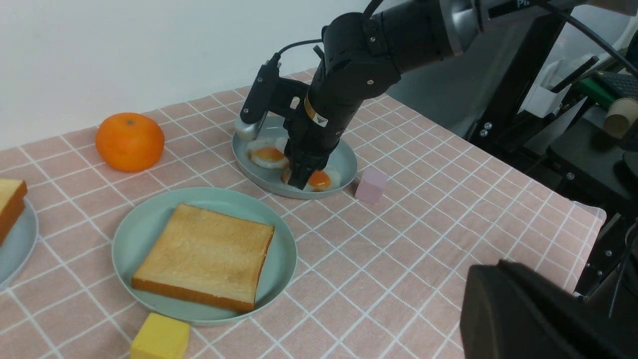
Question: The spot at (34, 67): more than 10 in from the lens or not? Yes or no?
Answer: yes

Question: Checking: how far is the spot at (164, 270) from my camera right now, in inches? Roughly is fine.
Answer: 17 in

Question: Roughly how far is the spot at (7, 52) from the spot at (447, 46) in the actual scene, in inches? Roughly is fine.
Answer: 18 in

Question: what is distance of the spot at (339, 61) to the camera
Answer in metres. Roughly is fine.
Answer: 0.43 m

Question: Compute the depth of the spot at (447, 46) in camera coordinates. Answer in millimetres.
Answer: 396 mm

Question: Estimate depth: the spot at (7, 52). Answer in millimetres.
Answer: 481 mm

